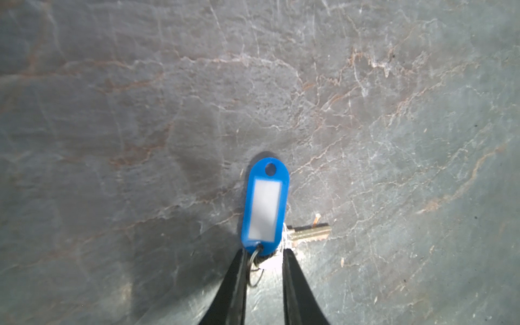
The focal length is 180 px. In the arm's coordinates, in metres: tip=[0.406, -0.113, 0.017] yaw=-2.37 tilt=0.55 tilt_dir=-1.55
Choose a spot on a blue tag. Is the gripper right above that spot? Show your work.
Blue tag: at (265, 208)
Where the gripper would land: (260, 259)
Offset right in the picture: about 0.003 m
Offset up in the picture: about 0.026 m
Picture right, in the arm's axes = (cos(yaw), sin(yaw)) = (cos(-2.37), sin(-2.37)) = (-0.717, -0.697)
Picture up, in the arm's axes = (-sin(yaw), cos(yaw)) = (0.697, -0.717)
Move = offset right * picture right + offset up * picture up = 0.003 * (-0.717, -0.697) + 0.026 * (0.697, -0.717) = (0.016, -0.021) m
Goal = tip + move = (0.406, -0.113) + (0.016, -0.021) = (0.422, -0.134) m
Length of the move = sqrt(0.016^2 + (-0.021)^2) = 0.026 m
Lined up (within 0.02 m)? 0.026 >= 0.02, so no
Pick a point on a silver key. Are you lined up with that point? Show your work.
Silver key: at (309, 233)
Where the gripper would land: (260, 259)
Offset right in the picture: about 0.035 m
Offset up in the picture: about 0.005 m
Picture right, in the arm's axes = (cos(yaw), sin(yaw)) = (cos(-2.37), sin(-2.37)) = (-0.717, -0.697)
Picture up, in the arm's axes = (-sin(yaw), cos(yaw)) = (0.697, -0.717)
Move = offset right * picture right + offset up * picture up = 0.035 * (-0.717, -0.697) + 0.005 * (0.697, -0.717) = (-0.022, -0.028) m
Goal = tip + move = (0.406, -0.113) + (-0.022, -0.028) = (0.384, -0.141) m
Length of the move = sqrt((-0.022)^2 + (-0.028)^2) = 0.036 m
Lined up (within 0.02 m)? 0.036 >= 0.02, so no
